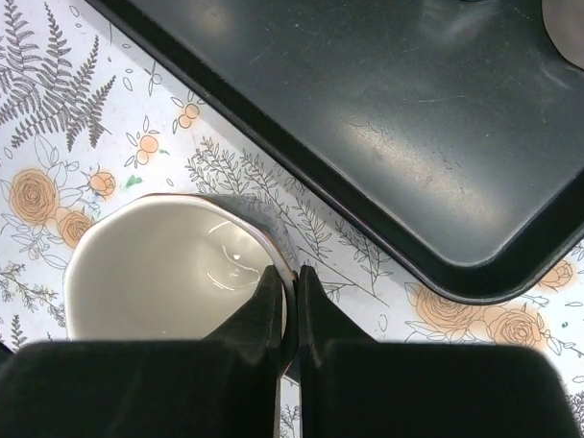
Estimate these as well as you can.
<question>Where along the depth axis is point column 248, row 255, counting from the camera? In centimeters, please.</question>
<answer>about 20.0 cm</answer>
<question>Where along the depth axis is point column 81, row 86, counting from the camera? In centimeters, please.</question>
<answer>about 25.3 cm</answer>
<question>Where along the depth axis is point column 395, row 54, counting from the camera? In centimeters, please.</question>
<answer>about 21.3 cm</answer>
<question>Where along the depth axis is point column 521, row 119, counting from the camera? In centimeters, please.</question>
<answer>about 20.5 cm</answer>
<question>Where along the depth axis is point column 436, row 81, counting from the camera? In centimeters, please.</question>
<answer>about 21.1 cm</answer>
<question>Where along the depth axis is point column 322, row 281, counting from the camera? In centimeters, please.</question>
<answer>about 23.6 cm</answer>
